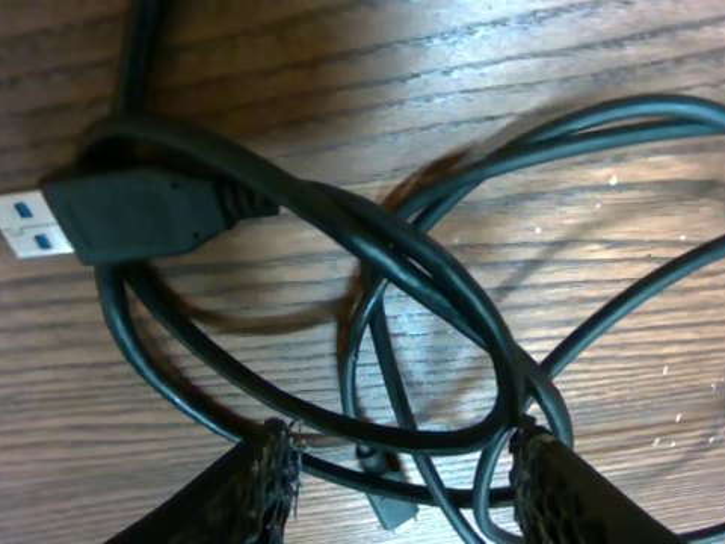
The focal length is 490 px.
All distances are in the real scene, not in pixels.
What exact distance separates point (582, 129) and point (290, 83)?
0.057 meters

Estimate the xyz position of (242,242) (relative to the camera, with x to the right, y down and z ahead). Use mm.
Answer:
(-25, -6, 107)

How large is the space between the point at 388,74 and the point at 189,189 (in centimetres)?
4.2

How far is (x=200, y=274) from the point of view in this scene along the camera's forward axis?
11.0 cm

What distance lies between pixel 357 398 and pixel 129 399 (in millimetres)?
56

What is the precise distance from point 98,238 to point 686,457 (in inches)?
7.02

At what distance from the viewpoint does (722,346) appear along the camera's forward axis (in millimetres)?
129

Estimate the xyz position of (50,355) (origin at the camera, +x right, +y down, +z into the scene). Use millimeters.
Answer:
(-70, 19, 118)

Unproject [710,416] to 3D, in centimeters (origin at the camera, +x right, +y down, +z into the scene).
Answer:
(10.9, 4.5, 14.3)

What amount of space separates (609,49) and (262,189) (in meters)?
0.072

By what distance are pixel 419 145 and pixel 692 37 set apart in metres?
0.058

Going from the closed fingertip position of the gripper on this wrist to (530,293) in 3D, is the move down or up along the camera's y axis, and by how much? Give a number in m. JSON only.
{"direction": "up", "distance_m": 0.028}

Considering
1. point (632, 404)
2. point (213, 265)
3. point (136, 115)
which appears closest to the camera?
point (136, 115)

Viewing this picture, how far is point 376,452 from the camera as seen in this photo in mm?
131

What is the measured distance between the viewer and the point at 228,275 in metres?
0.110

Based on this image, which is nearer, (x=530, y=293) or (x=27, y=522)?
(x=530, y=293)

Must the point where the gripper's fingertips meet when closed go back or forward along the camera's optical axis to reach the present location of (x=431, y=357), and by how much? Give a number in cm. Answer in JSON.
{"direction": "forward", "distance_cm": 3.0}

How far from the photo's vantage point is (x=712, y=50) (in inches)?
3.57

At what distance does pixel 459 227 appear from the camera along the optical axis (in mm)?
107

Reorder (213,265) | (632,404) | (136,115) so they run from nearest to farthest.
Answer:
1. (136,115)
2. (213,265)
3. (632,404)

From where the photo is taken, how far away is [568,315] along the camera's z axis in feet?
0.396

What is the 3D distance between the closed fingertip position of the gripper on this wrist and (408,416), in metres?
0.027

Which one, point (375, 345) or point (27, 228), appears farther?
point (375, 345)

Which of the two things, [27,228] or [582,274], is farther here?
[582,274]

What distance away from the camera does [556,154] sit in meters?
0.094

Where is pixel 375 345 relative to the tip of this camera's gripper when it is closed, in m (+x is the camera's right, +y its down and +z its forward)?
(-0.005, -0.016, 0.023)

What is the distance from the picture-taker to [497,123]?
9.6 centimetres
